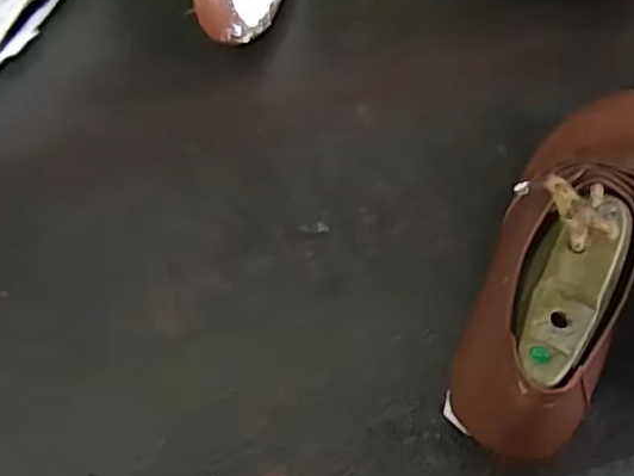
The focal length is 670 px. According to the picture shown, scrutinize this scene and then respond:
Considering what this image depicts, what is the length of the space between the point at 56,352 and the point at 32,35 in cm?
26.8

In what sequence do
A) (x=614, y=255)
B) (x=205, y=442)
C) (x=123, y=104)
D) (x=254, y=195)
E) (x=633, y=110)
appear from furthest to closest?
(x=123, y=104) > (x=254, y=195) > (x=633, y=110) > (x=205, y=442) > (x=614, y=255)

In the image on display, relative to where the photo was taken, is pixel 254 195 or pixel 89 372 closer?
pixel 89 372

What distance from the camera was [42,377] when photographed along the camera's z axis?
1.260 feet

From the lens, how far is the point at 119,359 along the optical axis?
38.3 cm

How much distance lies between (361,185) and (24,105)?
238 mm

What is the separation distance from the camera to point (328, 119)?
471 mm

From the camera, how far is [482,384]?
0.983 ft

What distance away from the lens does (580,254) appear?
11.65 inches

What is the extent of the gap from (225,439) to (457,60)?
0.312 meters

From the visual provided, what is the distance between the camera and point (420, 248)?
40.4 cm

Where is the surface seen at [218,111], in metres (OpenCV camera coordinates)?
(-0.063, -0.085, 0.492)

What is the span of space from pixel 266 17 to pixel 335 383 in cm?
28.3

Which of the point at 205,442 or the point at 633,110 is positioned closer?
the point at 205,442

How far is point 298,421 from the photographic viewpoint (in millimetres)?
353

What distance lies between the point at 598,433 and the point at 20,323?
31.8 centimetres

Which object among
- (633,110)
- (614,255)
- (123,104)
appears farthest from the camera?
(123,104)

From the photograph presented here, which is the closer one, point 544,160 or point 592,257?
point 592,257

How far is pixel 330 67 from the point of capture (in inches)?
19.91

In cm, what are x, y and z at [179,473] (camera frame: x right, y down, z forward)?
(-6.5, 11.7, 34.4)

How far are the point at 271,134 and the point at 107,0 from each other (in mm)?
195

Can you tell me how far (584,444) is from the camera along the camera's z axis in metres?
0.324

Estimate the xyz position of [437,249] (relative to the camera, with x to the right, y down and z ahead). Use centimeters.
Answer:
(7.4, 0.7, 40.2)
